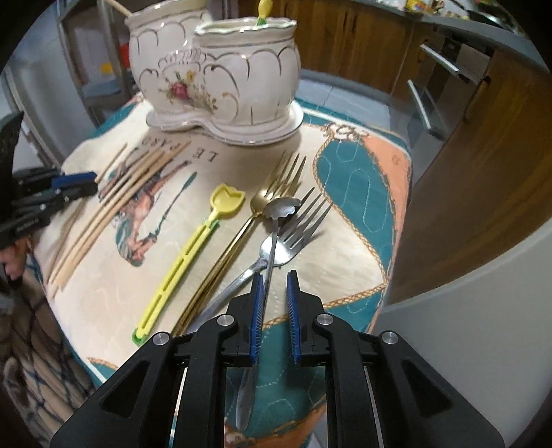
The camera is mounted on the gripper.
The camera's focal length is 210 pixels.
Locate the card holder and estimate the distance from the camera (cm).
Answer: No card holder visible.
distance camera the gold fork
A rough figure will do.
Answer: 17 cm.
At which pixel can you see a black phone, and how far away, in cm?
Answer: Not in this picture.
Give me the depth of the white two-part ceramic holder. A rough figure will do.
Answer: 11 cm.
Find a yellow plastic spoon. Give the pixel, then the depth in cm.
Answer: (x=193, y=248), 14 cm
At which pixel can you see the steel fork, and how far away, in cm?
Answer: (x=297, y=224), 16 cm
